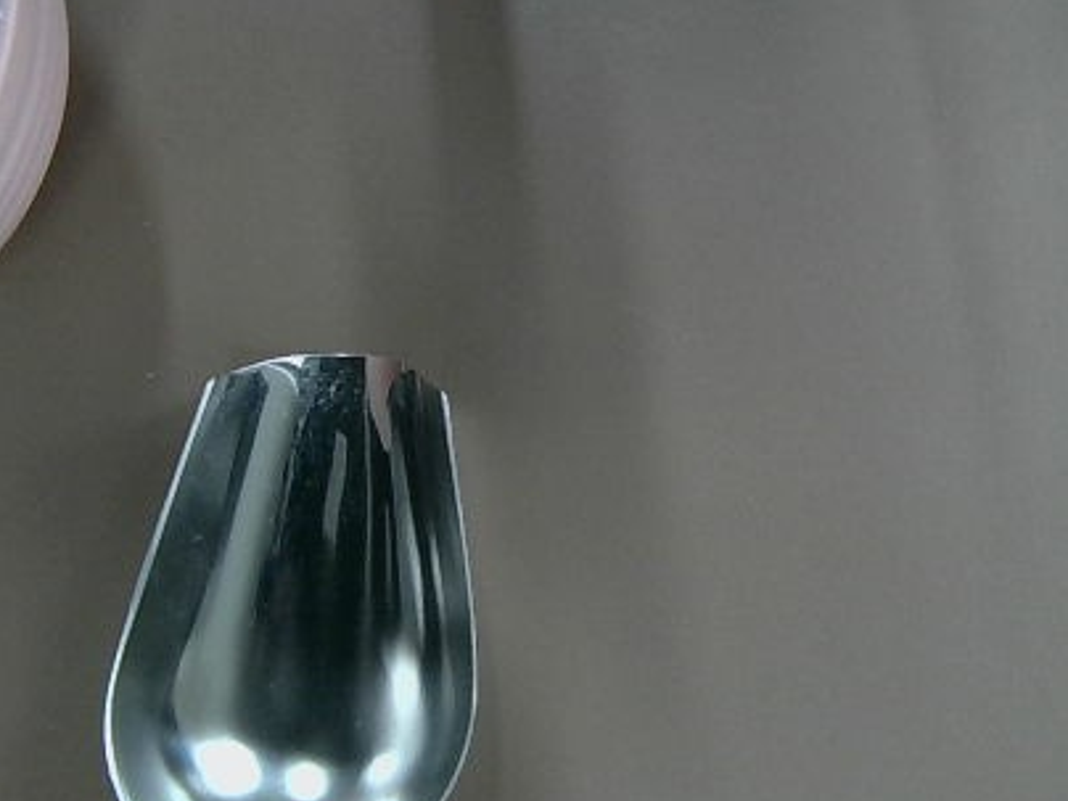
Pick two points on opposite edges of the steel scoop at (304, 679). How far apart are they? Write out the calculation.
Physical size ~ 9.5 cm
Edges: (112, 679), (474, 679)
Size in the image = 474 - 112 = 362 px
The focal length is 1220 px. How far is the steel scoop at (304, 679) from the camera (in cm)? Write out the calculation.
Depth = focal length * physical size / size in the image = 1220 * 9.5 / 362 = 32.0 cm
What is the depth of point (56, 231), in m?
0.37
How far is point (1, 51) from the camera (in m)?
0.28
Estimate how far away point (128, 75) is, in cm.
37.8
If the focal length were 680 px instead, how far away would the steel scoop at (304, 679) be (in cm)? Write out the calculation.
Depth = focal length * physical size / size in the image = 680 * 9.5 / 362 = 17.8 cm
